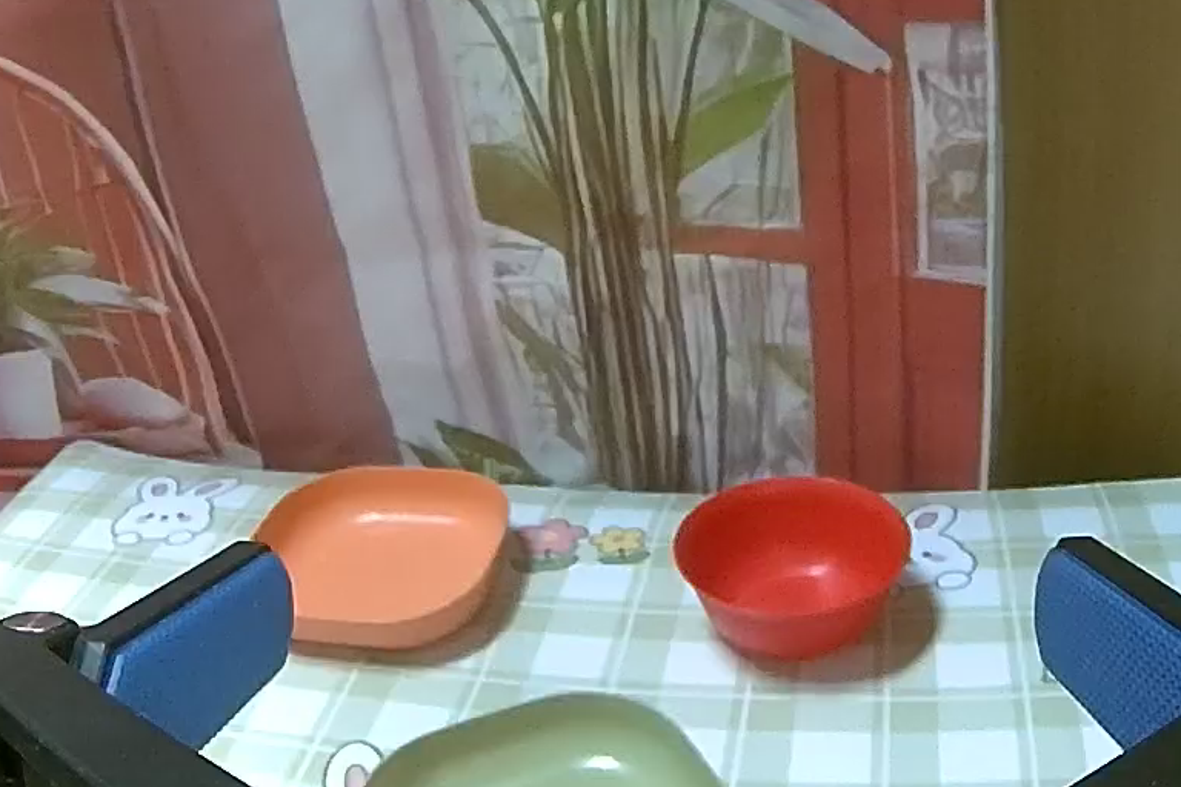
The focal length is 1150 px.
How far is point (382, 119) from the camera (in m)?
0.660
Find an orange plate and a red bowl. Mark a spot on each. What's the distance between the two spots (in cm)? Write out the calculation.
Orange plate: pixel (395, 554), depth: about 64.8 cm
Red bowl: pixel (789, 561), depth: about 59.8 cm
Gap across the image: about 22.4 cm
Depth gap = 64.8 - 59.8 = 5.0 cm
Distance = sqrt(gap across the image^2 + depth gap^2) = sqrt(22.4^2 + 5.0^2) = 23.0 cm
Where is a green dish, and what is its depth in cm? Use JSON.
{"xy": [583, 777], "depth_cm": 47.6}
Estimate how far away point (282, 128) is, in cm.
66.6
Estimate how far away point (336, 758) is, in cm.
50.1
